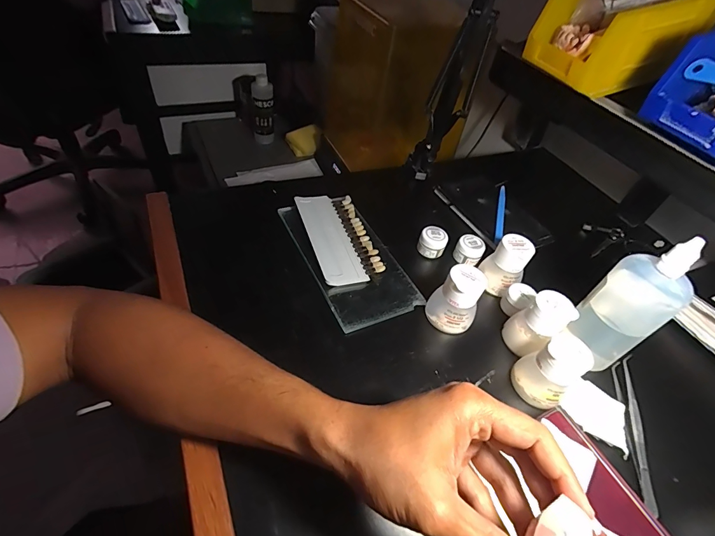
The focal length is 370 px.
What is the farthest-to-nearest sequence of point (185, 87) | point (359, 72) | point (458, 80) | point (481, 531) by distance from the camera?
point (185, 87)
point (359, 72)
point (458, 80)
point (481, 531)

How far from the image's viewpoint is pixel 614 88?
431 mm

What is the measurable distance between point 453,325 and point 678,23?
393 mm

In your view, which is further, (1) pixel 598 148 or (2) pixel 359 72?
(2) pixel 359 72

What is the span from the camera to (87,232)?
1.56m

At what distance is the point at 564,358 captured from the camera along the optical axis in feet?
1.04

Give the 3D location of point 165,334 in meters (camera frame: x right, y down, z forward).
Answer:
(-0.135, 0.047, 0.261)

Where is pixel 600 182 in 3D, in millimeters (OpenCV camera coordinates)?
(429, -151, 660)

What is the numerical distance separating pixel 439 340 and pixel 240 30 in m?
0.95

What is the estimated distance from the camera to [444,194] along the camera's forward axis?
0.56 m

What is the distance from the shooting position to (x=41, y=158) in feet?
5.52

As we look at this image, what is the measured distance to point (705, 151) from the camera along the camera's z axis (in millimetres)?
335

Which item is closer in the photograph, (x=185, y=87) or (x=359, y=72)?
(x=359, y=72)

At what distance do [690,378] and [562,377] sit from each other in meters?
0.28

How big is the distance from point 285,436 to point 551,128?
28.75 inches

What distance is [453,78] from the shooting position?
0.47 meters

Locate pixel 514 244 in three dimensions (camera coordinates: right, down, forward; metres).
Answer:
(0.175, -0.026, 0.414)

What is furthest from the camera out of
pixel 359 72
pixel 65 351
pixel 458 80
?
pixel 359 72

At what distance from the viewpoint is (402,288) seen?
41.9 cm

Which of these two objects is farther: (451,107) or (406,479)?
(451,107)

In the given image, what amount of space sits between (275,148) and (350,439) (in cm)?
109.5

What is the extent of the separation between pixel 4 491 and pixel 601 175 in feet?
4.77

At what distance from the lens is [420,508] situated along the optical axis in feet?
0.64
